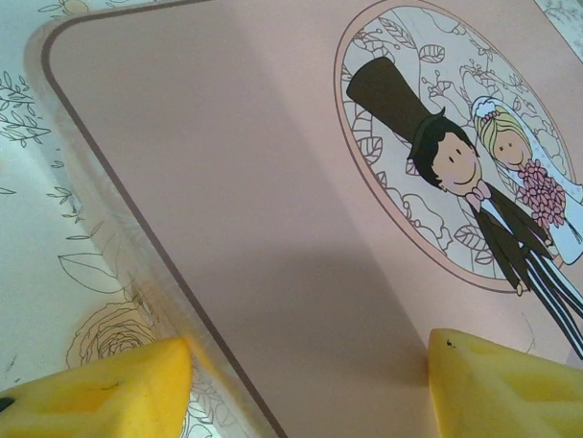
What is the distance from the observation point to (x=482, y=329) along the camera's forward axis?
0.107 m

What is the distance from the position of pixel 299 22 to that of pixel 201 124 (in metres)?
0.055

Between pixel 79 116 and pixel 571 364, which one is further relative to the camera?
pixel 571 364

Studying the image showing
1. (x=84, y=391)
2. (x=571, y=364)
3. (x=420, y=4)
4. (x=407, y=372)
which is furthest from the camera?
(x=420, y=4)

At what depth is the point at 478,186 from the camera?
12.8 cm

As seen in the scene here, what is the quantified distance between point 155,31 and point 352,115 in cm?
6.2

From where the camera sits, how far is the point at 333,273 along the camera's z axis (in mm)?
97

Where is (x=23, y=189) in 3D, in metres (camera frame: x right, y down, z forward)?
(-0.105, -0.011, 0.147)

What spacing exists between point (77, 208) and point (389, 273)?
126 millimetres

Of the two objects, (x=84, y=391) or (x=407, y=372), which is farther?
(x=407, y=372)

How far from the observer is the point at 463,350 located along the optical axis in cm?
7.9

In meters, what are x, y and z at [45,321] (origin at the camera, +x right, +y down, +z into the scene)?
(-0.088, 0.037, 0.135)

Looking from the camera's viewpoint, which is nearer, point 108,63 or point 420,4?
point 108,63

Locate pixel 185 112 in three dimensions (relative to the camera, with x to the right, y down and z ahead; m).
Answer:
(-0.027, -0.027, 0.097)

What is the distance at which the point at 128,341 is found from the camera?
14.3 centimetres

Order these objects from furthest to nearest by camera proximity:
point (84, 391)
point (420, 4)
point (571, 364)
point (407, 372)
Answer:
1. point (420, 4)
2. point (571, 364)
3. point (407, 372)
4. point (84, 391)

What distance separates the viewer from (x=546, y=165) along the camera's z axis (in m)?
0.149

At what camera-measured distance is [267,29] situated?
11.8 centimetres

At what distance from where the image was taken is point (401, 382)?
0.092 metres

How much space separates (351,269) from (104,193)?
62 mm

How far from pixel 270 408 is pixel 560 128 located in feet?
0.564

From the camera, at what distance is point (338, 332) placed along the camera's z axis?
0.092 meters

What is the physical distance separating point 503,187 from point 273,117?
0.088 m
